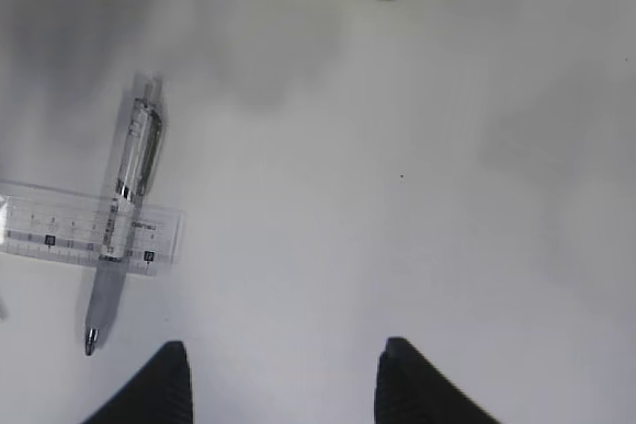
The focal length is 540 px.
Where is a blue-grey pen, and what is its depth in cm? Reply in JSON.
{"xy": [145, 132], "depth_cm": 28.0}
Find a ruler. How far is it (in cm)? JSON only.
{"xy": [35, 221], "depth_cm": 28.2}
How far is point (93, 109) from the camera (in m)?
0.285
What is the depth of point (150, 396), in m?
0.091
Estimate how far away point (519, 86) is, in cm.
30.7
